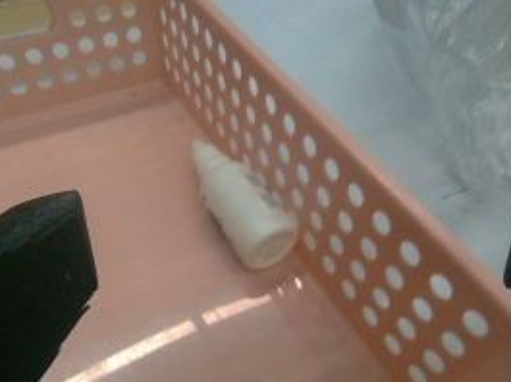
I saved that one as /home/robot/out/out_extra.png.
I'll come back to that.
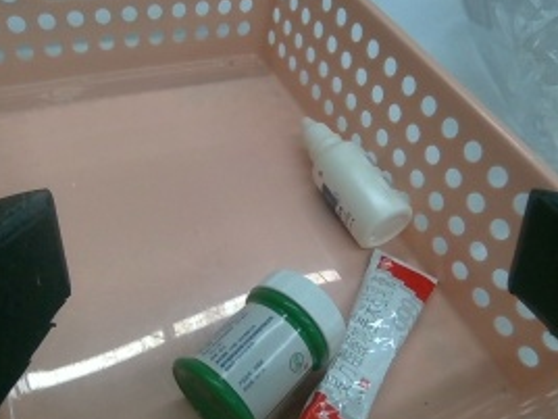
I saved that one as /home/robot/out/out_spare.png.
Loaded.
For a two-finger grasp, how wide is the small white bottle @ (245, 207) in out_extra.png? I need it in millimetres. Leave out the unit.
31
